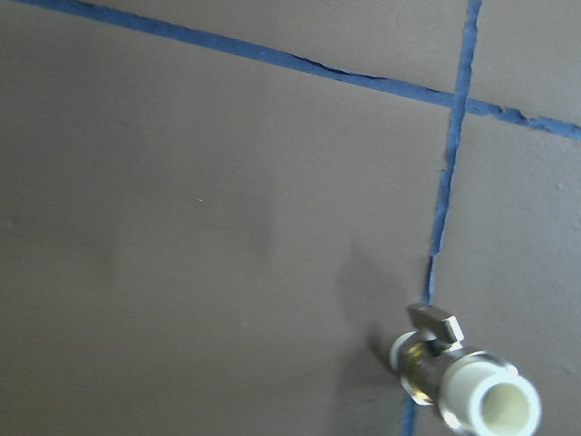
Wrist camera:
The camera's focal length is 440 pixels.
distance from camera to point (134, 214) (metres) ... 0.272
measured depth of point (136, 200) (metres) ... 0.273
depth at point (19, 335) (metres) ... 0.259
sensor-to-point (575, 349) distance (metres) ... 0.302
point (136, 200)–point (19, 335) distance (metres) ... 0.104
measured depth of point (554, 149) (metres) ... 0.310
